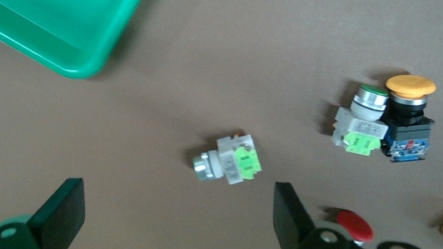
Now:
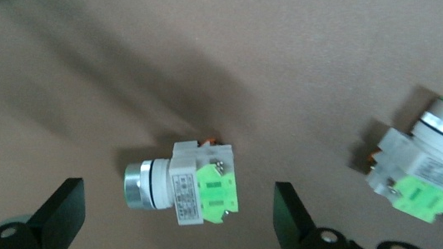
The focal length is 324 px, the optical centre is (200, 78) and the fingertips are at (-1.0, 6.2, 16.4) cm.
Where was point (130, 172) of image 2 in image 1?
[196, 161]
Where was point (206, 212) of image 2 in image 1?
[243, 174]
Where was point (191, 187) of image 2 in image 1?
[232, 161]
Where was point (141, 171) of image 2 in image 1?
[202, 159]
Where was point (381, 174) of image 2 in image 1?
[338, 134]
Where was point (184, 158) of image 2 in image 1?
[225, 147]
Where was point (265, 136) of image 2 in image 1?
[268, 125]
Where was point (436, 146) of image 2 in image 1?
[362, 113]
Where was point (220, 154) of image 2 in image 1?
[245, 140]
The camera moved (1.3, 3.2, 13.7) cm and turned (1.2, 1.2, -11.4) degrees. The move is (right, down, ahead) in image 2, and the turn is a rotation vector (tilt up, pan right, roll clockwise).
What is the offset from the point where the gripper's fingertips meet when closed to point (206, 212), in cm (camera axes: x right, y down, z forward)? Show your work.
Same point in image 1: (243, 174)
Lens distortion: small
Without the rotation = (243, 174) rotated by (-1.2, -1.2, 11.4) degrees = (216, 187)
Disparity in y = 187 - 212 = -25 px
Pixels from centre = 187 - 78 = 109 px
Depth = (focal length * move down - pixels from centre * move ahead) / disparity = (324 * 3.2 - 109 * 13.7) / (-25) = (1036.8 - 1493.3) / (-25) = -456.5 / (-25) = 18.3 cm
Right of the camera = (x - centre x) * depth / focal length = (206 - 200) * 18.3 / 324 = 0.3 cm
Down from the camera = (y - centre y) * depth / focal length = (212 - 78) * 18.3 / 324 = 7.6 cm
From the fingertips = (right, down, depth) - fingertips = (0.3, 7.6, 18.3) - (-1.0, 6.2, 16.4) = (1.3, 1.4, 1.9) cm
Between the fingers? maybe
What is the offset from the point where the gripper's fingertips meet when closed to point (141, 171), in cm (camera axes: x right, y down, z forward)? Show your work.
Same point in image 1: (202, 159)
Lens distortion: small, but the parallax is too slight for a reliable depth
Depth ≈ 17.9 cm
Right of the camera = (x - centre x) * depth / focal length = (141 - 200) * 17.9 / 324 = -3.3 cm
Down from the camera = (y - centre y) * depth / focal length = (171 - 78) * 17.9 / 324 = 5.1 cm
From the fingertips = (right, down, depth) - fingertips = (-3.3, 5.1, 17.9) - (-1.0, 6.2, 16.4) = (-2.3, -1.1, 1.5) cm
Between the fingers? no
